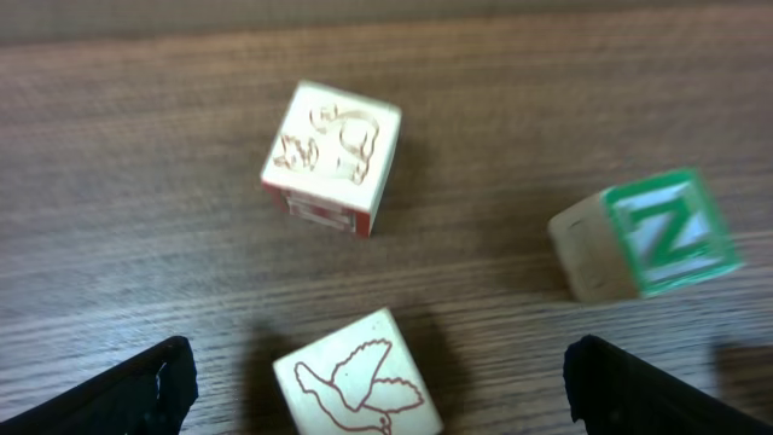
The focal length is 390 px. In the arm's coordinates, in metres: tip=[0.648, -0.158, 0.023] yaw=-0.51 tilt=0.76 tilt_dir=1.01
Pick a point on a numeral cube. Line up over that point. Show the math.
Numeral cube: pixel (643, 242)
Where the gripper would land: (383, 357)
Gap right in the picture ≈ 0.066 m
Gap up in the picture ≈ 0.028 m
Picture right, in the arm's axes = (cos(yaw), sin(yaw)) = (cos(-0.51), sin(-0.51)) = (0.873, -0.488)
Picture up, in the arm's axes = (-sin(yaw), cos(yaw)) = (0.488, 0.873)
Move = gap right · picture right + gap up · picture up = 0.066 · (0.873, -0.488) + 0.028 · (0.488, 0.873) = (0.071, -0.008) m
New position = tip + move = (0.648, -0.158) + (0.071, -0.008) = (0.719, -0.166) m
Length of the move = √(0.071² + (-0.008)²) = 0.071 m
Lined up before the move (within 0.02 m)? 0.071 ≥ 0.02, so no
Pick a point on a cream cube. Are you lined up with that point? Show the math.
Cream cube: pixel (326, 169)
Where the gripper would land: (383, 357)
Gap right in the picture ≈ -0.015 m
Gap up in the picture ≈ 0.045 m
Picture right, in the arm's axes = (cos(yaw), sin(yaw)) = (cos(-0.51), sin(-0.51)) = (0.873, -0.488)
Picture up, in the arm's axes = (-sin(yaw), cos(yaw)) = (0.488, 0.873)
Move = gap right · picture right + gap up · picture up = -0.015 · (0.873, -0.488) + 0.045 · (0.488, 0.873) = (0.009, 0.047) m
New position = tip + move = (0.648, -0.158) + (0.009, 0.047) = (0.657, -0.111) m
Length of the move = √(0.009² + 0.047²) = 0.048 m
Lined up (within 0.02 m)? 0.048 ≥ 0.02, so no
